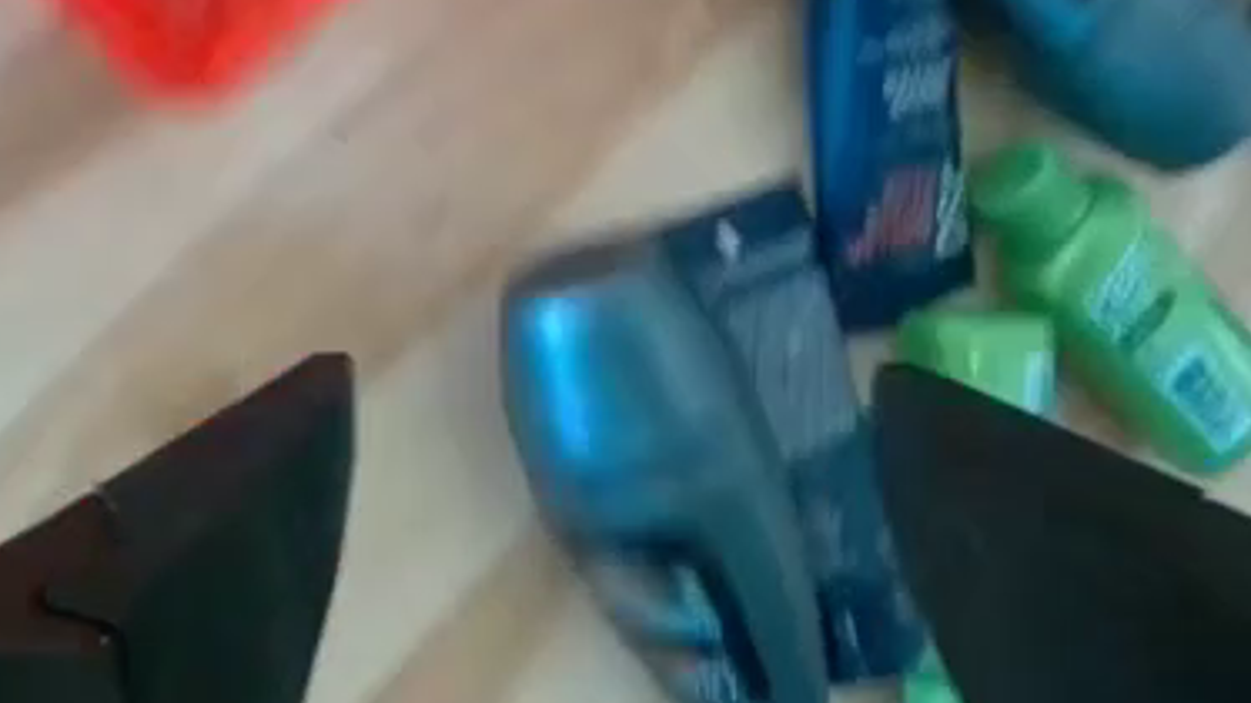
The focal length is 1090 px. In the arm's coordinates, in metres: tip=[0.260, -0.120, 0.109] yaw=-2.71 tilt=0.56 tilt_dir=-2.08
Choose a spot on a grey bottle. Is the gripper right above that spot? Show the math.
Grey bottle: pixel (657, 480)
Spot straight below the gripper: (311, 297)
Offset right in the picture ≈ 0.055 m
Offset up in the picture ≈ -0.033 m
Picture right, in the arm's axes = (cos(yaw), sin(yaw)) = (cos(-2.71), sin(-2.71)) = (-0.908, -0.418)
Picture up, in the arm's axes = (-sin(yaw), cos(yaw)) = (0.418, -0.908)
Move = offset right · picture right + offset up · picture up = 0.055 · (-0.908, -0.418) + (-0.033) · (0.418, -0.908) = (-0.064, 0.007) m
New position = tip + move = (0.260, -0.120) + (-0.064, 0.007) = (0.196, -0.113) m
Distance to move = √((-0.064)² + 0.007²) = 0.064 m
Lined up (within 0.02 m)? 0.064 ≥ 0.02, so no
